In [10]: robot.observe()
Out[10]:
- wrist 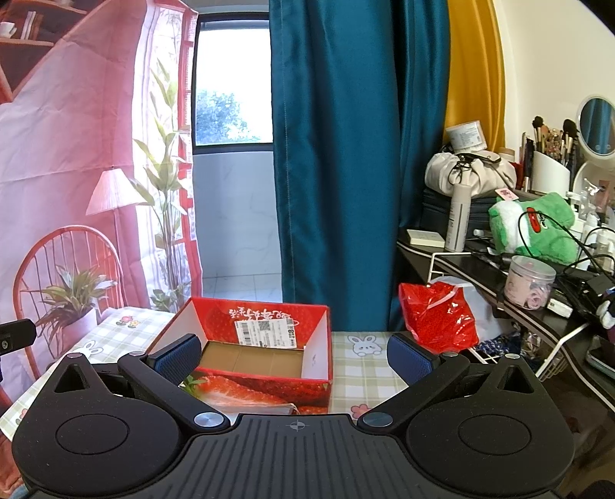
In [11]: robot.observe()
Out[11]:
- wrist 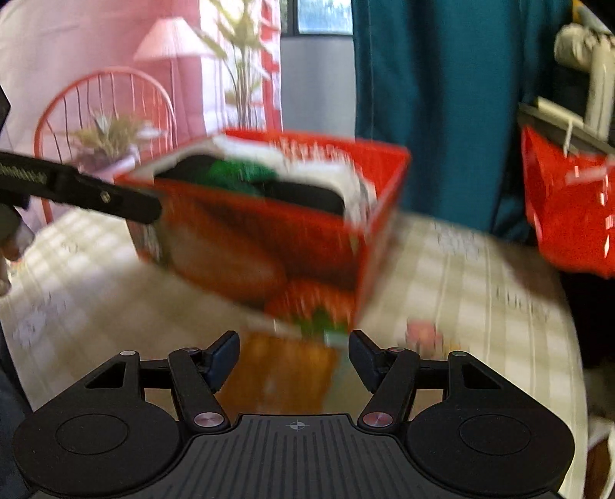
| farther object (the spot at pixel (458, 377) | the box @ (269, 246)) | The box @ (269, 246) |
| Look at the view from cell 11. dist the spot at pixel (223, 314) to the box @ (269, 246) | 105 millimetres |
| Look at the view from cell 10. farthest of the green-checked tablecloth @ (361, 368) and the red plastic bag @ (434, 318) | The green-checked tablecloth |
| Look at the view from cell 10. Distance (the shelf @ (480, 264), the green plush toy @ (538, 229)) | 155 millimetres |
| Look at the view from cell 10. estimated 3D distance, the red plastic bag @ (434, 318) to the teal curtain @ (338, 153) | 382 millimetres |
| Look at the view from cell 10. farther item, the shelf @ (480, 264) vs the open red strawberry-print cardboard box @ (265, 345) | The open red strawberry-print cardboard box |
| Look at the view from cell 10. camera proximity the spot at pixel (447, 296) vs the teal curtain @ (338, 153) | The spot at pixel (447, 296) |
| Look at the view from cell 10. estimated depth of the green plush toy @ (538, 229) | 416 millimetres |
